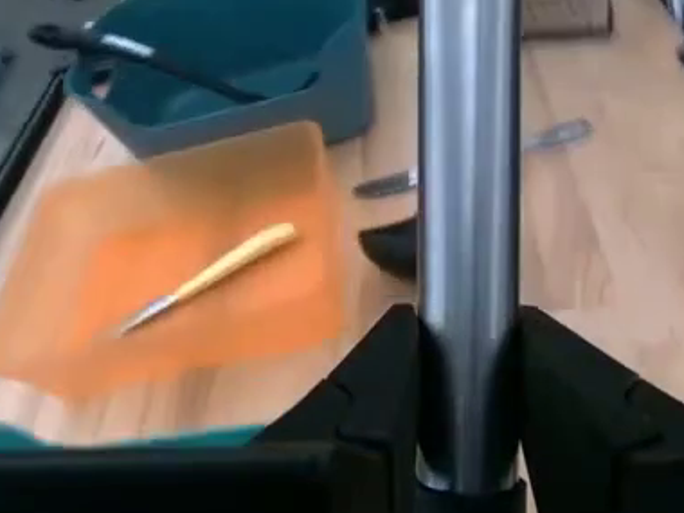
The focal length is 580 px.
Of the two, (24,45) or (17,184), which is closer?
(17,184)

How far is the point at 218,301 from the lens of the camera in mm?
503

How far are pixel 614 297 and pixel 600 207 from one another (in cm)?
8.8

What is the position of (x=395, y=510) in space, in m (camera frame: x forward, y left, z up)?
(0.068, -0.006, -0.029)

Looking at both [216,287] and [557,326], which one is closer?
[557,326]

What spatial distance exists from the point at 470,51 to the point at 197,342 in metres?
0.369

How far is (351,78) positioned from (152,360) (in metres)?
0.298

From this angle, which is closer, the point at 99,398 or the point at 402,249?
the point at 402,249

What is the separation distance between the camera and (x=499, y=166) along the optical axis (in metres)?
0.098

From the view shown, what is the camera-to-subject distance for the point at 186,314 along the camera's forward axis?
1.651 feet

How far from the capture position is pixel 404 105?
0.603 m

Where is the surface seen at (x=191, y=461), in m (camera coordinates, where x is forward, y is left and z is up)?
(0.037, 0.009, -0.012)

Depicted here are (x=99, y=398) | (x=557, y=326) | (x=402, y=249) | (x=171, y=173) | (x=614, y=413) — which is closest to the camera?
(x=614, y=413)

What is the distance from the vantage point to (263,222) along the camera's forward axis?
0.548 metres

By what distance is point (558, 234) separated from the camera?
0.447 m

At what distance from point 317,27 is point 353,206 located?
0.814 feet

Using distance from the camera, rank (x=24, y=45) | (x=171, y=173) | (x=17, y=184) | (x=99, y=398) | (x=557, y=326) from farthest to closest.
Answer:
(x=24, y=45) > (x=17, y=184) > (x=171, y=173) > (x=99, y=398) > (x=557, y=326)

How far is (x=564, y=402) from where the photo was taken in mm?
69

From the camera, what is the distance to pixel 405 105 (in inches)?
23.71

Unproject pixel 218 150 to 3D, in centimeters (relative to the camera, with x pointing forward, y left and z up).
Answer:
(52.3, 10.6, 9.3)

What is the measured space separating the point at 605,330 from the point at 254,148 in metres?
0.326

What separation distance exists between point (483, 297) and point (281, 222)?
45.2 cm

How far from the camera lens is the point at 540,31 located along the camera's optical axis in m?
0.605
